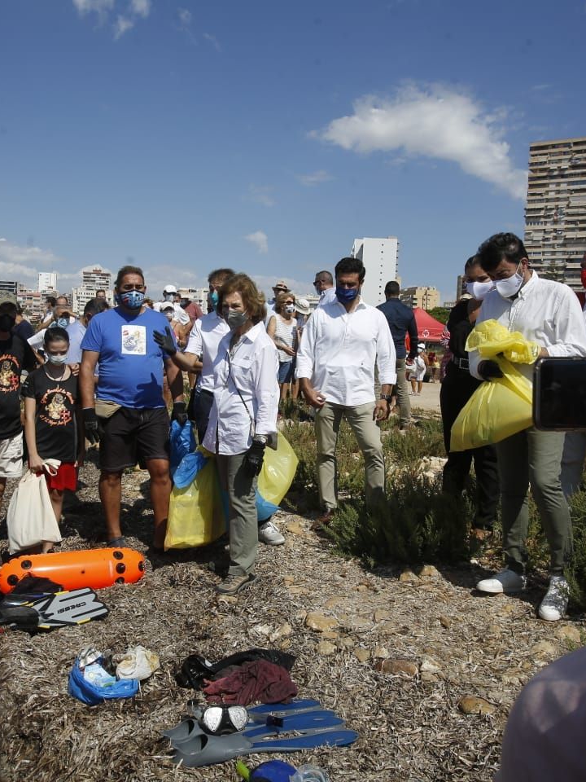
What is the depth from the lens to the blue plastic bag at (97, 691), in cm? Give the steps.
Opposite edges: (69, 671), (137, 693)
Physical size across the view: about 37.1 cm
Size in the image = sqrt((137 - 69)^2 + (693 - 671)^2) = 71 px
Focal length: about 660 px
Distance = focal length * physical size / size in the image = 660 * 37.1 / 71 = 344.9 cm
